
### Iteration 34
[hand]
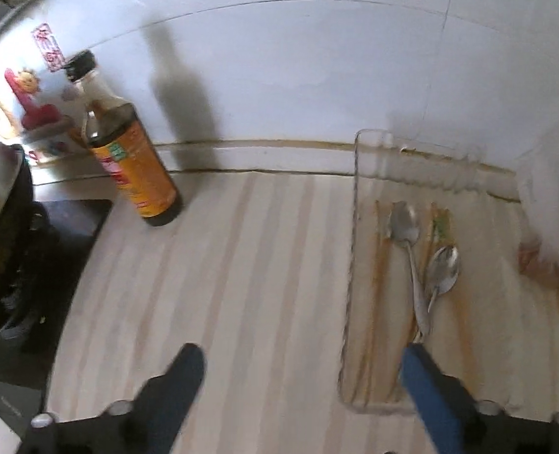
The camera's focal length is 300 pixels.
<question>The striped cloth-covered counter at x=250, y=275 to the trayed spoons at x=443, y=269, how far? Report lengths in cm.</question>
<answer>It comes to 21.2 cm.</answer>
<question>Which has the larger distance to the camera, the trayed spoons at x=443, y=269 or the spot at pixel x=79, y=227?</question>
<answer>It's the spot at pixel x=79, y=227.</answer>
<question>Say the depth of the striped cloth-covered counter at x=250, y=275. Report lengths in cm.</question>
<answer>Looks like 32.7 cm.</answer>

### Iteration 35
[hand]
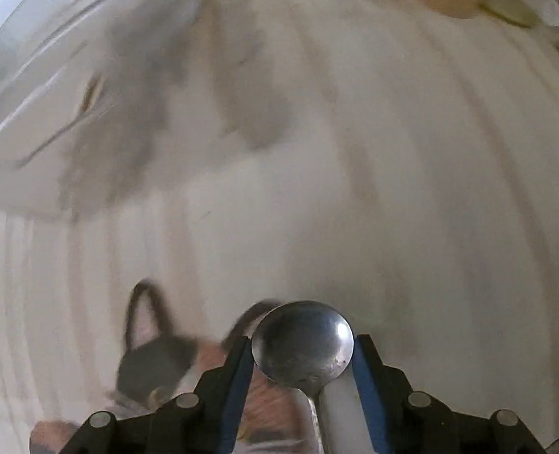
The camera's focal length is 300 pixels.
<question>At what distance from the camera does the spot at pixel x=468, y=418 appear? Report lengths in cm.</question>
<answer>I'd say 5.6 cm.</answer>
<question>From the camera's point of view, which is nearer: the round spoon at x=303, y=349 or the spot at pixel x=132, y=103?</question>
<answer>the round spoon at x=303, y=349</answer>
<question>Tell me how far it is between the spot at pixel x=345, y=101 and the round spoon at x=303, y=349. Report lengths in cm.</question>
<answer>About 12.6 cm apart.</answer>
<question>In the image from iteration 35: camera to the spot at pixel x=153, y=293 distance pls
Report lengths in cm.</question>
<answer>About 14.3 cm.</answer>
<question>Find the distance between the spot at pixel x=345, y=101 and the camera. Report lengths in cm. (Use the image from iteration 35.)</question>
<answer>Its depth is about 15.1 cm.</answer>
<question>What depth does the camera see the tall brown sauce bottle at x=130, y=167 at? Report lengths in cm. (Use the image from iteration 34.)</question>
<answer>Close to 29.4 cm.</answer>
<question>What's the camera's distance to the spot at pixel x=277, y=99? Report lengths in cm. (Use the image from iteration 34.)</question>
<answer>The spot at pixel x=277, y=99 sits about 32.7 cm away.</answer>
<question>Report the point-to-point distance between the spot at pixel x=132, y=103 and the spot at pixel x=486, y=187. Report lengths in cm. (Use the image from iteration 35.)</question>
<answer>It's about 22.5 cm.</answer>
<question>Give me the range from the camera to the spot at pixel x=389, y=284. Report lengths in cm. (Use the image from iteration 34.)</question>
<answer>The camera is 29.9 cm from the spot at pixel x=389, y=284.</answer>
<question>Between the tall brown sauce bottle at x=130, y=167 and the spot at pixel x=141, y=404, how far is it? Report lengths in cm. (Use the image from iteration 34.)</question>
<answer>Close to 28.2 cm.</answer>
